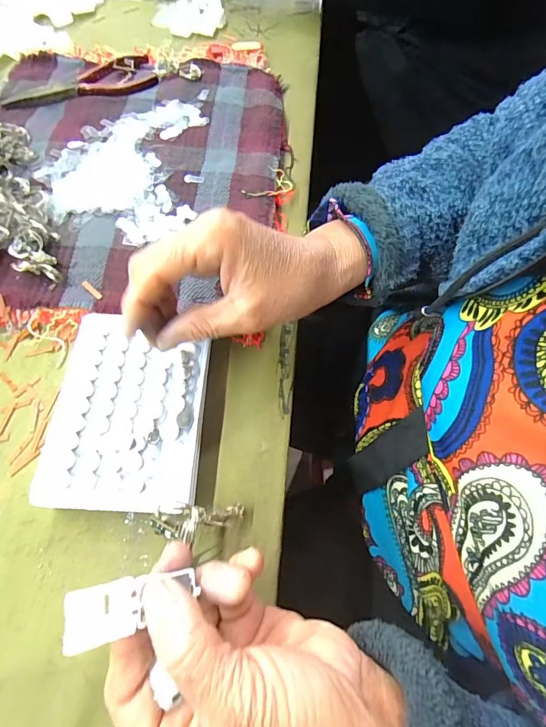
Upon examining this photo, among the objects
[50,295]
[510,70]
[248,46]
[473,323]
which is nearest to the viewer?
[473,323]

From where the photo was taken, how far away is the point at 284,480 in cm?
26.6

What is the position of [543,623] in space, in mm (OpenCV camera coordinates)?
(129, 124, 196)

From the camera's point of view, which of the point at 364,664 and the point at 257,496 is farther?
the point at 257,496

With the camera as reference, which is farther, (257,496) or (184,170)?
(184,170)

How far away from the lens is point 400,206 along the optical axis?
0.25m

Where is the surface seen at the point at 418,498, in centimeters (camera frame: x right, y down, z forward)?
(10.8, 9.9, 29.9)

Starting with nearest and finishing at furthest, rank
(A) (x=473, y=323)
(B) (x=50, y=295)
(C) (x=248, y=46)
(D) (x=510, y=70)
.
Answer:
(A) (x=473, y=323)
(B) (x=50, y=295)
(C) (x=248, y=46)
(D) (x=510, y=70)

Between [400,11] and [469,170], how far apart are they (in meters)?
0.45

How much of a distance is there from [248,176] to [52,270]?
0.613ft

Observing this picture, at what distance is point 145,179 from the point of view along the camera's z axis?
1.137 ft

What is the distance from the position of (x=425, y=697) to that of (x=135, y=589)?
0.13m

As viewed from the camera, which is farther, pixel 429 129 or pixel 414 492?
pixel 429 129

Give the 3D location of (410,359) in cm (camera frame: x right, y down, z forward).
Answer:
(12.0, -0.4, 34.5)

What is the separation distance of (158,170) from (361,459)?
1.041 ft

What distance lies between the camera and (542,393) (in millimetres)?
196

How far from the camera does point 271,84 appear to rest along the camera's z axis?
415 mm

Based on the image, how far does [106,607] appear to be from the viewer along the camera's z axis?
168 millimetres

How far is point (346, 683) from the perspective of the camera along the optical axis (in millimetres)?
170

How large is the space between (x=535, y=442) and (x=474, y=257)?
11.2 centimetres

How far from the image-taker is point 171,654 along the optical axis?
0.510ft

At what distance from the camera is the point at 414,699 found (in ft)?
0.56

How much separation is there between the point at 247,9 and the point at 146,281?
20.85 inches
